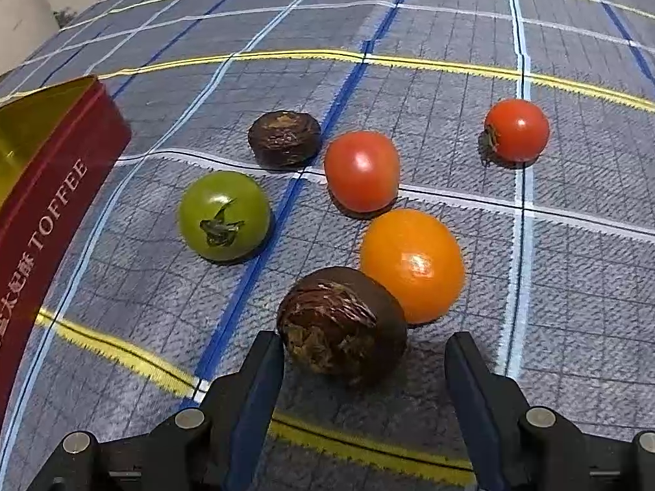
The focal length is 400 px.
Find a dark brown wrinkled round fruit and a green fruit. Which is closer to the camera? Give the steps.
Dark brown wrinkled round fruit: pixel (341, 326), depth ≈ 10.2 cm
Green fruit: pixel (222, 212), depth ≈ 14.0 cm
Comparison: 10.2 < 14.0
Closer to the camera: dark brown wrinkled round fruit
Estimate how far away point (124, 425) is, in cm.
11.2
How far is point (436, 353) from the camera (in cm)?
13.0
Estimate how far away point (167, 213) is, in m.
0.18
